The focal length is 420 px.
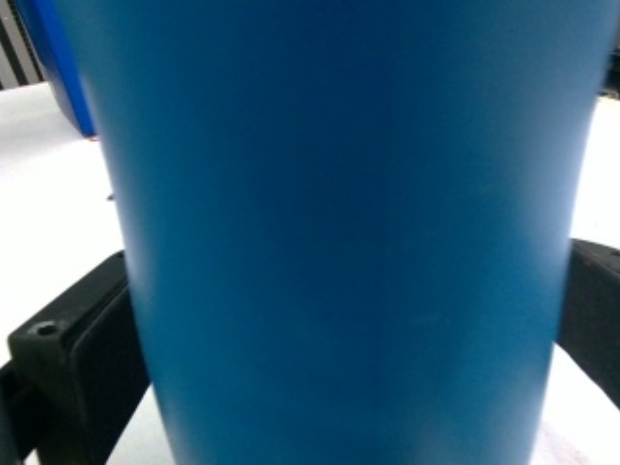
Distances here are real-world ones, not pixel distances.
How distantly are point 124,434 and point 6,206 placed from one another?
0.619 feet

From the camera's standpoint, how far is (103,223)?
0.759 feet

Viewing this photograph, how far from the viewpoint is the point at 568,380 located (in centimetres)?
13.5

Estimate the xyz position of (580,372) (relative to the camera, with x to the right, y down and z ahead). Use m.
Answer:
(0.089, 0.046, 0.135)

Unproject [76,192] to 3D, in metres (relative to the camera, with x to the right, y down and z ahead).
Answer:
(-0.143, -0.024, 0.262)

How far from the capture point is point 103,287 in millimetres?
75

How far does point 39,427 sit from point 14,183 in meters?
0.271

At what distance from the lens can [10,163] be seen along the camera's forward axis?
0.304 m

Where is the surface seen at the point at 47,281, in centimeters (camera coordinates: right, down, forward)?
(-11.8, 2.2, 19.3)

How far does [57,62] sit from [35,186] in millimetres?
98

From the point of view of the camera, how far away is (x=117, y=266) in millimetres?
84

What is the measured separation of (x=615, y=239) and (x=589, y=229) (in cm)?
1.2

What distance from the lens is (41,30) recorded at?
0.974ft

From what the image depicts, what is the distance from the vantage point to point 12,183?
278 millimetres

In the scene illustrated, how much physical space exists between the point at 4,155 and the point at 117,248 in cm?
17.7

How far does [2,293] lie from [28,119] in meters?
0.267

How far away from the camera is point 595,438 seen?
120 millimetres

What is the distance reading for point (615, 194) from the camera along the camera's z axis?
22.9cm

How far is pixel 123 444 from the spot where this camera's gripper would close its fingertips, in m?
0.092
